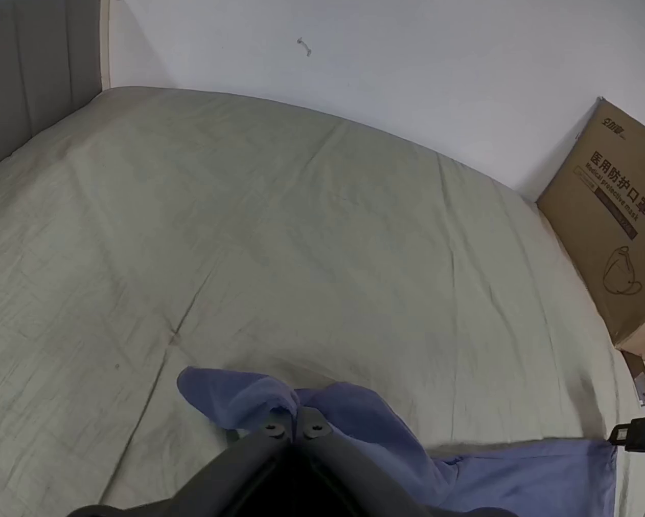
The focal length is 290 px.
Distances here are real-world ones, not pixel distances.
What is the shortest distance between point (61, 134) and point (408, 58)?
0.846 metres

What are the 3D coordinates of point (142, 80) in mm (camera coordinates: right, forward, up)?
(-519, 658, 554)

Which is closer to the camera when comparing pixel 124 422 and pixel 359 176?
pixel 124 422

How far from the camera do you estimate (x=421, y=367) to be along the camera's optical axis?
0.276m

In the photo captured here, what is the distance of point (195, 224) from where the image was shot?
32.0 centimetres

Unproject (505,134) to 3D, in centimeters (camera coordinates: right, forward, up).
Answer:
(58.1, 75.8, 39.7)

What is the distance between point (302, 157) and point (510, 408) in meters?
0.500

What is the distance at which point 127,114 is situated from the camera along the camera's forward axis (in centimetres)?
50.2

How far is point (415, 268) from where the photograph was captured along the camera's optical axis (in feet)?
1.249

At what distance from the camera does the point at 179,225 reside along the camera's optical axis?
1.025 ft

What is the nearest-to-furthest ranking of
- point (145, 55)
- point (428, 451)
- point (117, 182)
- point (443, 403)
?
point (428, 451) → point (443, 403) → point (117, 182) → point (145, 55)

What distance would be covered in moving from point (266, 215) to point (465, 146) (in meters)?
0.745

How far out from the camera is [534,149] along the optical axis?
77.5 cm

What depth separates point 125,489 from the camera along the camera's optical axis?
127mm

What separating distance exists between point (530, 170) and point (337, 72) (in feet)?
2.354

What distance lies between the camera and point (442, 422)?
0.782 feet

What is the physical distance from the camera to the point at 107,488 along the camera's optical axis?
4.77 inches

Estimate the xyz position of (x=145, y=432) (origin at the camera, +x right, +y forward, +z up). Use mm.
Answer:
(-130, 161, -128)

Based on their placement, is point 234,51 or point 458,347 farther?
point 234,51

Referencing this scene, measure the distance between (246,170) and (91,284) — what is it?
283mm

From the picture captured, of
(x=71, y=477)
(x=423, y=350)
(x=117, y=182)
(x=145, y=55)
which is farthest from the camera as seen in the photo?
(x=145, y=55)

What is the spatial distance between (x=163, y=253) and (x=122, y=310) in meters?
0.079
